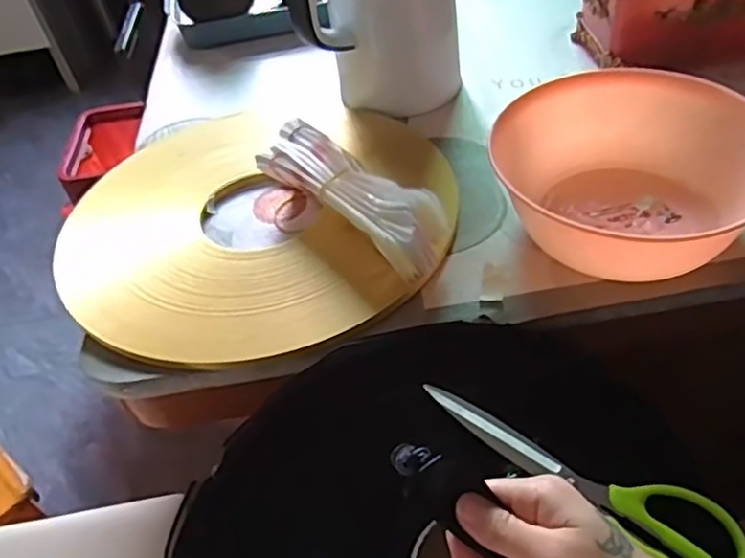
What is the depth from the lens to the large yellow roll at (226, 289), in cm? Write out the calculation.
Opposite edges: (54, 281), (458, 188)
True size across the line of sight: about 40.3 cm
Size in the image = sqrt((458 - 54)^2 + (281 - 188)^2) = 415 px
Focal length: about 660 px
Distance = focal length * true size / size in the image = 660 * 40.3 / 415 = 64.1 cm
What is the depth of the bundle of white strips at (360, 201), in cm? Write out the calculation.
Opposite edges: (279, 128), (441, 251)
True size across the line of sight: about 18.4 cm
Size in the image = sqrt((441 - 279)^2 + (251 - 128)^2) = 203 px
Distance = focal length * true size / size in the image = 660 * 18.4 / 203 = 59.8 cm
